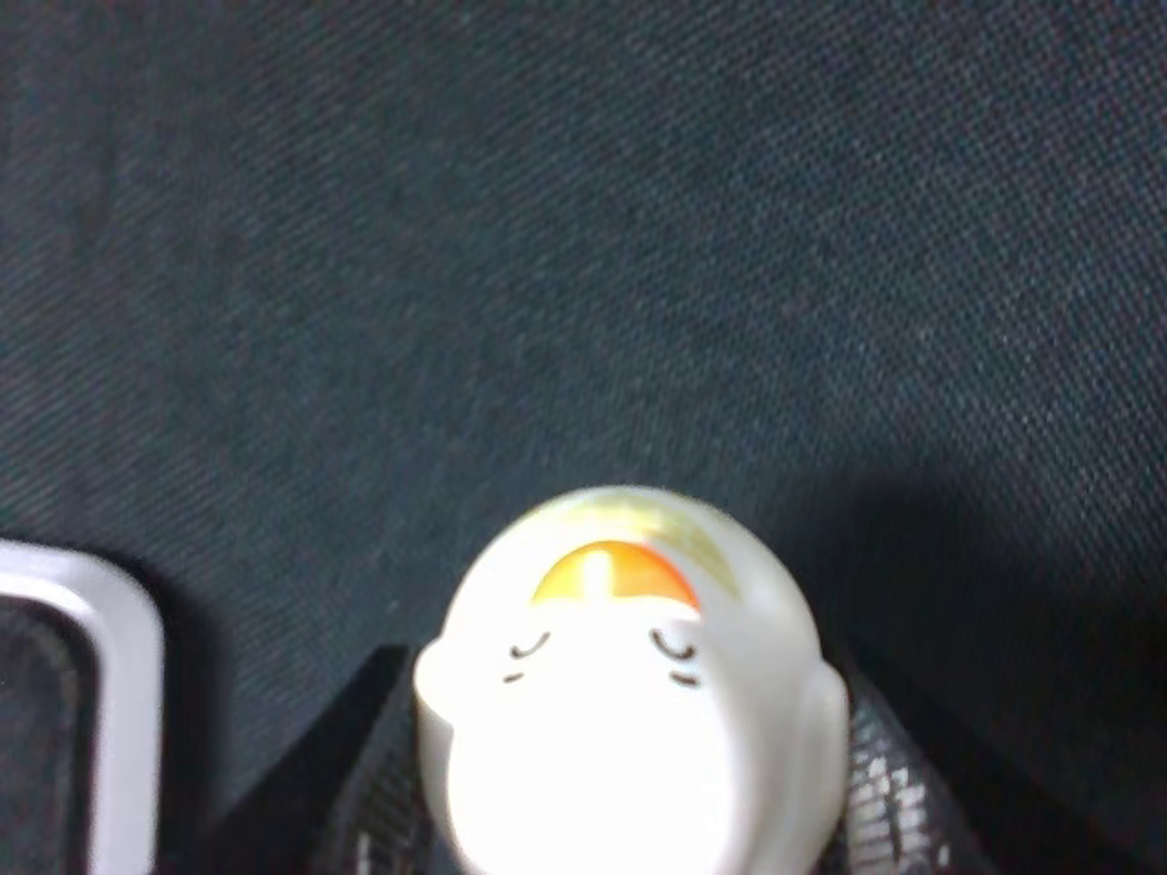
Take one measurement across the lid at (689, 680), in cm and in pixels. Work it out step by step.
Actual size: about 4.1 cm
Edge pixels: (414, 680), (841, 680)
Size in the image = 841 - 414 = 427 px
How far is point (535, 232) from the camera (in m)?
0.192
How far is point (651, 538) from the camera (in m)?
0.104
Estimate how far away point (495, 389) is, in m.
0.197
